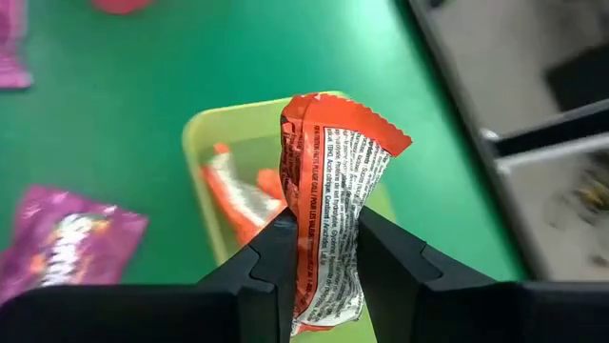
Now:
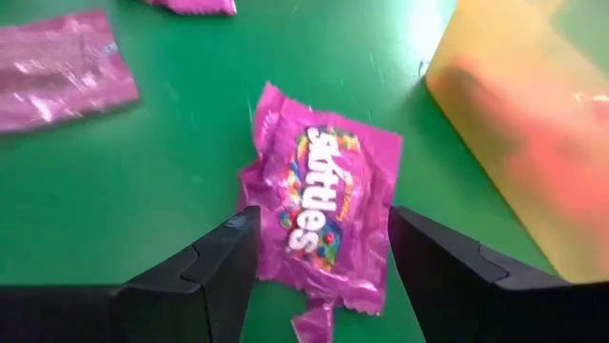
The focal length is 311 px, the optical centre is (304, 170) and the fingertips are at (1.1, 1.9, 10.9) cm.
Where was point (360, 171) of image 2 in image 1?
[98, 250]
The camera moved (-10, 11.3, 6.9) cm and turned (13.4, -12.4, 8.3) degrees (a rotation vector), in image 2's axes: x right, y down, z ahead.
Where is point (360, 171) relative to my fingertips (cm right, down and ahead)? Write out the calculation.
Same point in image 1: (98, 250)
Lens distortion: small
Without the rotation = (98, 250) rotated by (-13.4, 12.4, -8.3) degrees = (187, 345)
Disparity in y = 345 - 171 = 174 px
Pixels from centre = 345 - 170 = 175 px
Depth = (focal length * move down - pixels from centre * move ahead) / disparity = (311 * 11.3 - 175 * 6.9) / 174 = (3514.3 - 1207.5) / 174 = 2306.8 / 174 = 13.3 cm
Right of the camera = (x - centre x) * depth / focal length = (360 - 304) * 13.3 / 311 = 2.4 cm
Down from the camera = (y - centre y) * depth / focal length = (171 - 170) * 13.3 / 311 = 0.0 cm
Offset = (right, down, depth) - fingertips = (2.4, 0.0, 13.3) - (1.1, 1.9, 10.9) = (1.3, -1.9, 2.4) cm
Between the fingers? no
